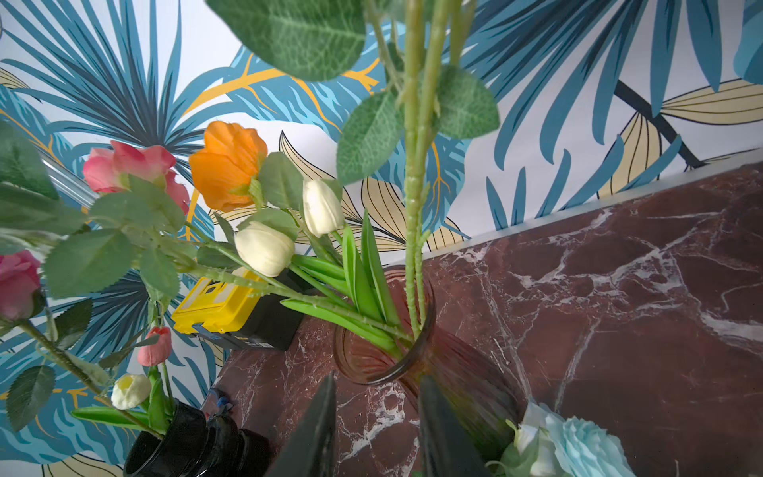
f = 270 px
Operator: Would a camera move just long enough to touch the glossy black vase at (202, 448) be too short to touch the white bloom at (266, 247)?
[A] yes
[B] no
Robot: B
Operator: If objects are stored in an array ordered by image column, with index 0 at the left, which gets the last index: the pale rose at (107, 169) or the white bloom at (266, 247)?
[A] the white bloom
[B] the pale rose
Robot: A
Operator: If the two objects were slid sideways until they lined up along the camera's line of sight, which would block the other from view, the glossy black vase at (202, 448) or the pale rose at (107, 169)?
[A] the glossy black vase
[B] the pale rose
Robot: B
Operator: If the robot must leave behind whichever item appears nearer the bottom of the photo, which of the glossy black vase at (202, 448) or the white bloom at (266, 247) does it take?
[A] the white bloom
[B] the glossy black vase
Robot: A
